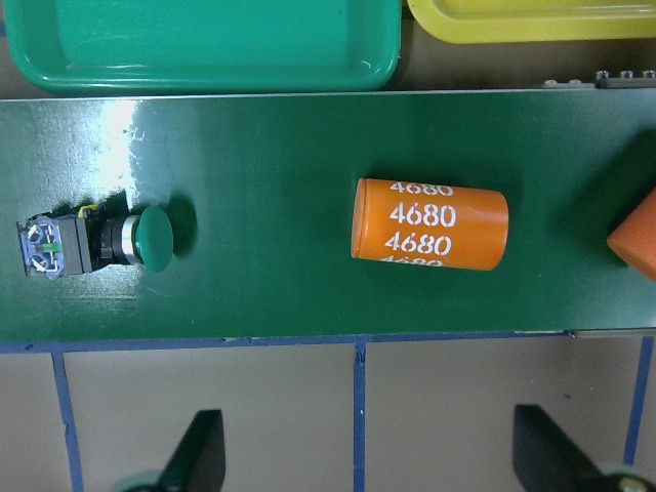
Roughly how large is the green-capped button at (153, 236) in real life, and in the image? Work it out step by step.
Actual size ≈ 3.7 cm
Edges: (153, 207), (153, 271)
Size in pixels = 271 − 207 = 64 px
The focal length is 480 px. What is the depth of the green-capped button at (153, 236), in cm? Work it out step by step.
Distance = focal length × actual size / size in pixels = 480 × 3.7 / 64 = 27.8 cm
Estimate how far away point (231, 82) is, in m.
0.31
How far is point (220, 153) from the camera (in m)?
0.28
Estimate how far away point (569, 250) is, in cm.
29.8
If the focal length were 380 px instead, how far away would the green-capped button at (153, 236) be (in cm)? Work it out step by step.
Distance = focal length × actual size / size in pixels = 380 × 3.7 / 64 = 22.0 cm
